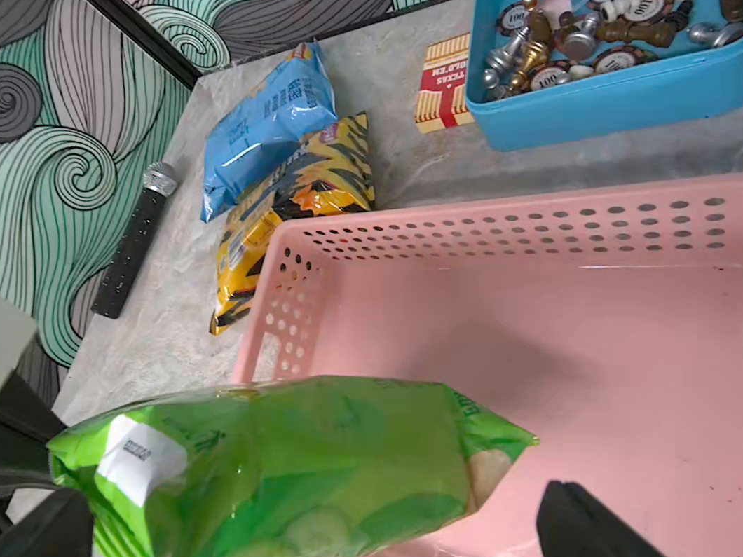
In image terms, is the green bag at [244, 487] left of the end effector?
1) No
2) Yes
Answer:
2
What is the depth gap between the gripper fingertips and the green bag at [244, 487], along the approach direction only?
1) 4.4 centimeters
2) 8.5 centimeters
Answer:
1
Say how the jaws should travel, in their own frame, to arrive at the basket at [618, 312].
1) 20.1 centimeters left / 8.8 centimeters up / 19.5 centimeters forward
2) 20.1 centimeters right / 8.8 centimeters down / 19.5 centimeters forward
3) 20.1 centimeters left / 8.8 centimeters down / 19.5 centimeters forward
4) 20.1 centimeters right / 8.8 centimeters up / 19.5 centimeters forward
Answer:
2
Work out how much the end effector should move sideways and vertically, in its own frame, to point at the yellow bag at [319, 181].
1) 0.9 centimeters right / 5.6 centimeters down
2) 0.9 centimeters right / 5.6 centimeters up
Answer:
1
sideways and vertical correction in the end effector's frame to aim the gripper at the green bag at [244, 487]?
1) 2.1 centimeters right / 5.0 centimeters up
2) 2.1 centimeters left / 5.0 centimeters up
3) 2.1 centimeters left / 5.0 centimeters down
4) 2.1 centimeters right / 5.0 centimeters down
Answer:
3
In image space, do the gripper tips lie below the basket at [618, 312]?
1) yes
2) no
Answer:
1
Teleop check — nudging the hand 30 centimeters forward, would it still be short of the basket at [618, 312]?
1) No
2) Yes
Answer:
1
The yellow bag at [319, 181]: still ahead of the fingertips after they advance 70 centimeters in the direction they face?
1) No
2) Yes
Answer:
1
